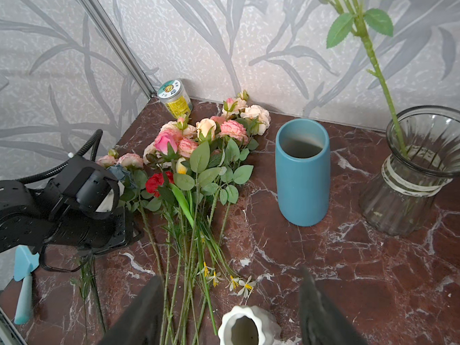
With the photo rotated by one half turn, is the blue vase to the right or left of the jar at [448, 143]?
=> right
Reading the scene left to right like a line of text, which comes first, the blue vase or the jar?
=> the blue vase
